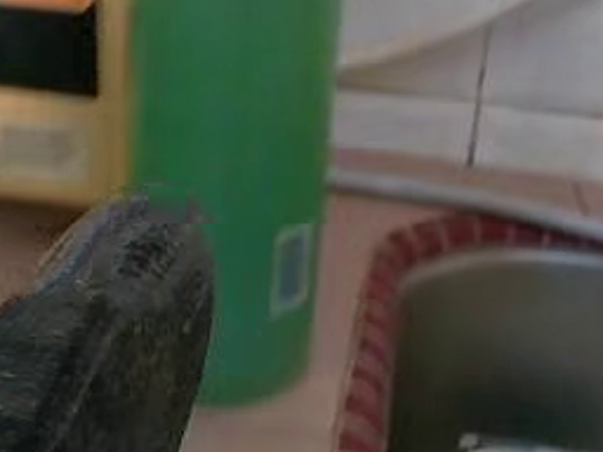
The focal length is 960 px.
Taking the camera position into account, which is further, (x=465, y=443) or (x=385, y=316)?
(x=465, y=443)

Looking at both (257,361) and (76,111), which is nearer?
(257,361)

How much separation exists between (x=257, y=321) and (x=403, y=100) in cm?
25.8

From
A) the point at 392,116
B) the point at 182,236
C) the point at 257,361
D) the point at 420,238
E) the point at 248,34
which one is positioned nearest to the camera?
the point at 182,236

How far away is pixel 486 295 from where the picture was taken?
0.440 meters

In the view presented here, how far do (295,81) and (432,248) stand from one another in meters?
0.187

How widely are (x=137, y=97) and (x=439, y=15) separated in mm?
266

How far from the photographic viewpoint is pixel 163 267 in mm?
89

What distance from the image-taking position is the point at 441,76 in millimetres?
509

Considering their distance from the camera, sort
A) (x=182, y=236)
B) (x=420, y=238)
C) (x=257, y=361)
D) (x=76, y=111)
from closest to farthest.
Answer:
(x=182, y=236), (x=257, y=361), (x=76, y=111), (x=420, y=238)

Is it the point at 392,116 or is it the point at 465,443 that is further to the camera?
the point at 392,116

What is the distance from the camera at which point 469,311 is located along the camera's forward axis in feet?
1.430

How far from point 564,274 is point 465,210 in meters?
0.057

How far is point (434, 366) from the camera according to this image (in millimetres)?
423

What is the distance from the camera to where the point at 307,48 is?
0.262m

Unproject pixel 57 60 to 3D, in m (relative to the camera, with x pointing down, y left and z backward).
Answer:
(-0.059, 0.085, -0.346)

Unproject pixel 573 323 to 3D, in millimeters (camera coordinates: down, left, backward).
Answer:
(48, -133, -454)

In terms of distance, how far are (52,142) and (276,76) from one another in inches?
5.14

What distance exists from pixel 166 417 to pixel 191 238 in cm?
1.8

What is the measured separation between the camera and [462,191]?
0.458 metres

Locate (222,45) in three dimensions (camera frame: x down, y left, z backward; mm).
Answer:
(-48, 20, -253)

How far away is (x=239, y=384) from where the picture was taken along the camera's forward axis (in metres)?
0.294

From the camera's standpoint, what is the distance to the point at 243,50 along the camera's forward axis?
0.254 meters
